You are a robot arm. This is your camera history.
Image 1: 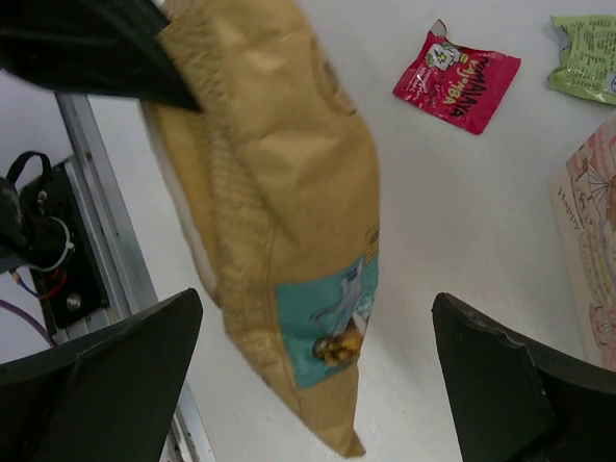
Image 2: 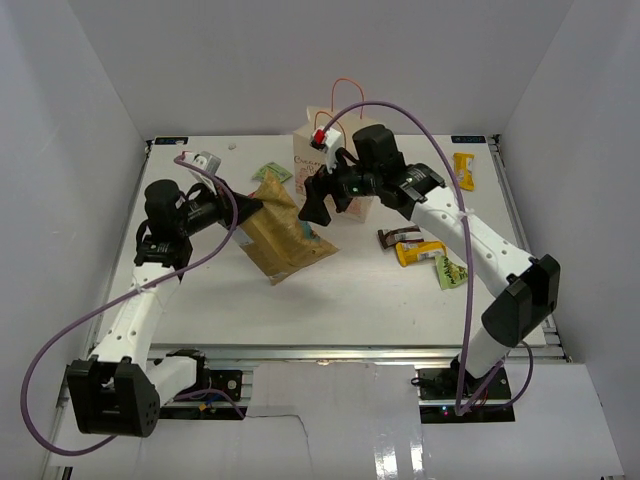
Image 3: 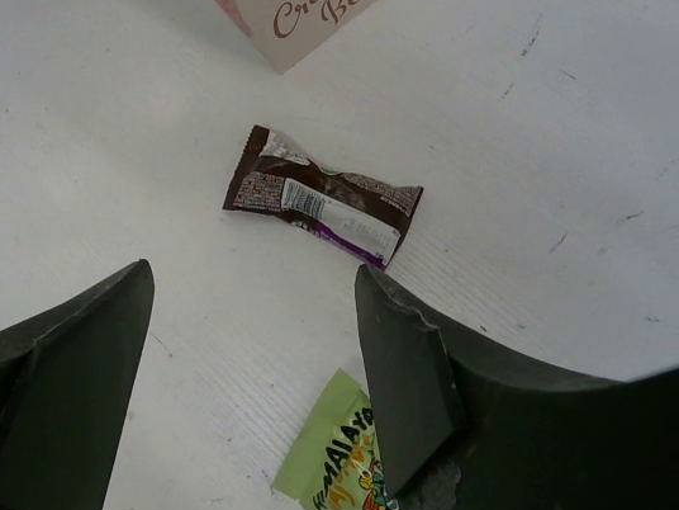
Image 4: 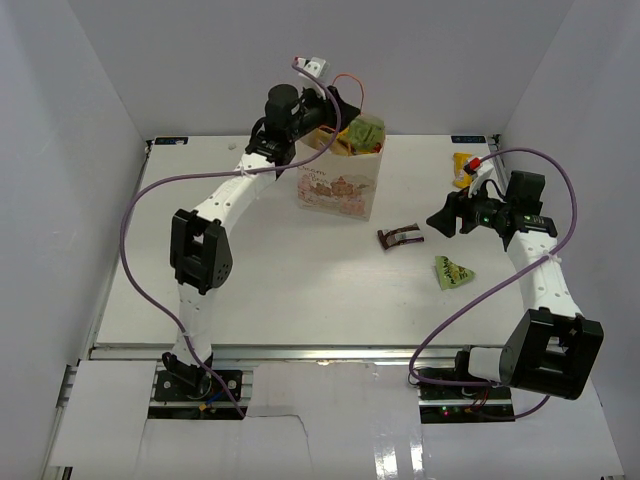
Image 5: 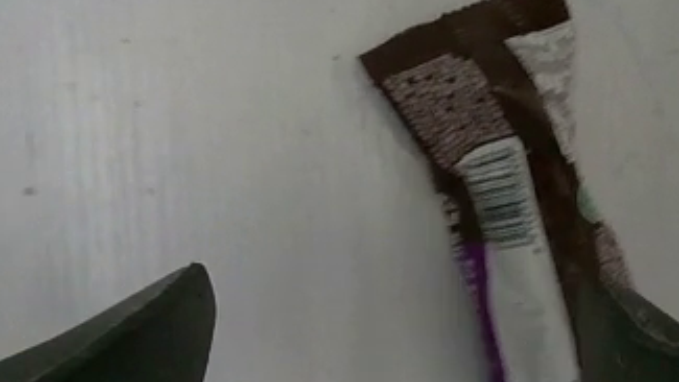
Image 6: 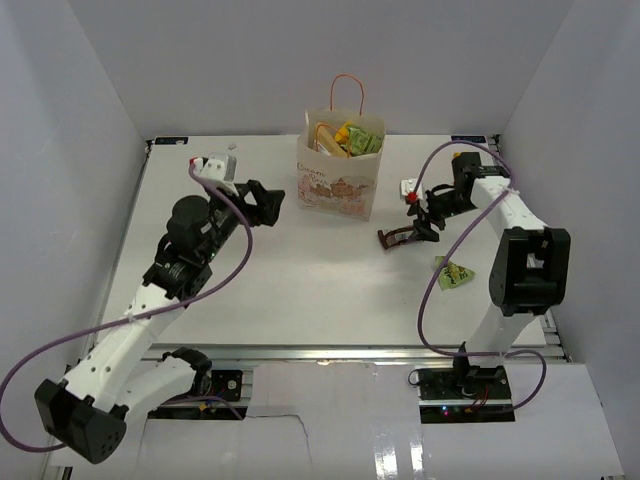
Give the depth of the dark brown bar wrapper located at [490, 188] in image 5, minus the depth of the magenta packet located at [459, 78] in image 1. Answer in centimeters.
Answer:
-18.8 centimetres
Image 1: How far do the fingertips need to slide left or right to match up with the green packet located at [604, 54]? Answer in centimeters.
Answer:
right 25.8 centimetres
